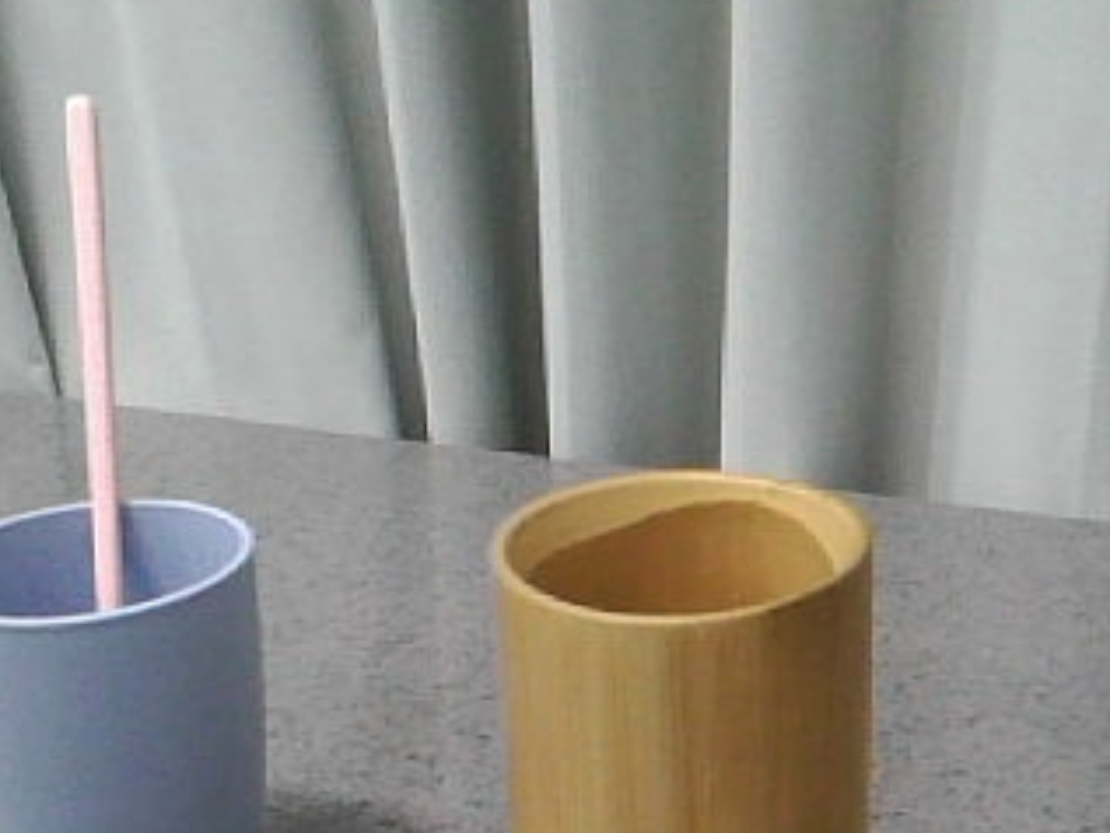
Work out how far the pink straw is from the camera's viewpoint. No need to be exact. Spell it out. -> Forty-five centimetres
